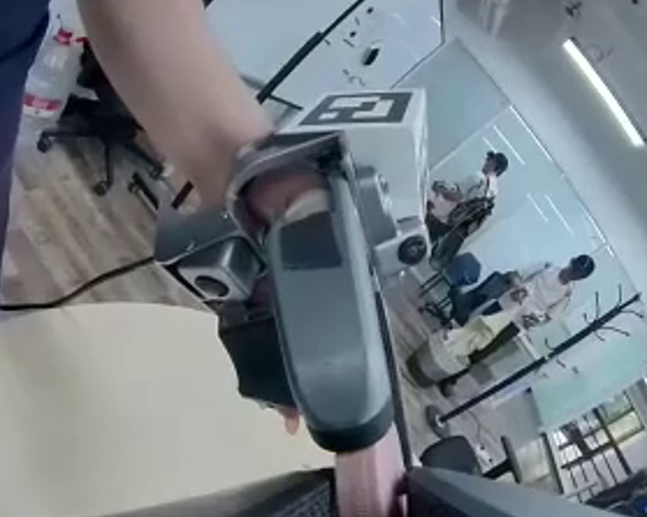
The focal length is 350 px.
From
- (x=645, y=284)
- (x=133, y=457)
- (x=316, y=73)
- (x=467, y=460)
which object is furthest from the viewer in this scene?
(x=645, y=284)

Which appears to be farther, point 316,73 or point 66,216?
point 316,73

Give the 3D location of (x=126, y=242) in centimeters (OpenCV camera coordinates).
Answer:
(-87.4, -8.3, 149.6)

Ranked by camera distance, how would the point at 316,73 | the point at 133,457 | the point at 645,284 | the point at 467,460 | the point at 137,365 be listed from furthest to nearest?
the point at 645,284, the point at 316,73, the point at 467,460, the point at 137,365, the point at 133,457

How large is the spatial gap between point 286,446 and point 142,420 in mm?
214

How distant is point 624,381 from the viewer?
374.0cm

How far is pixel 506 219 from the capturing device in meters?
4.13

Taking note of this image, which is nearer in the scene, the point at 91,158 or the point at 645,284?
the point at 91,158

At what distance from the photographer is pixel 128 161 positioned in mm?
1830

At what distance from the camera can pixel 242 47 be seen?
186.2cm

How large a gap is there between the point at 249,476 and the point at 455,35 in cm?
498.3

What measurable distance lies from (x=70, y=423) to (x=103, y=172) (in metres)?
1.67

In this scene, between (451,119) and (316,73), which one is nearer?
(316,73)

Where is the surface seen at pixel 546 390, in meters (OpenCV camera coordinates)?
(3.313, 1.959, 4.349)

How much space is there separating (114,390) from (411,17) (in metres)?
1.89

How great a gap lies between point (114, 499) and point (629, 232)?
5.22 meters

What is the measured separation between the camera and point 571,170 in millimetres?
3657

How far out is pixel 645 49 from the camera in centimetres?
233.7

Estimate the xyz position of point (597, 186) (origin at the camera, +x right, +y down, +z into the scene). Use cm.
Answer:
(334.6, -98.9, 355.5)

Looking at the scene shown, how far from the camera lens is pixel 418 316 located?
12.291 feet

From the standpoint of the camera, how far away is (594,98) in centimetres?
330.9

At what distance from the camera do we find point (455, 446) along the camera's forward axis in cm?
139.7

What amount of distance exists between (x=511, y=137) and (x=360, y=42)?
3.25 meters
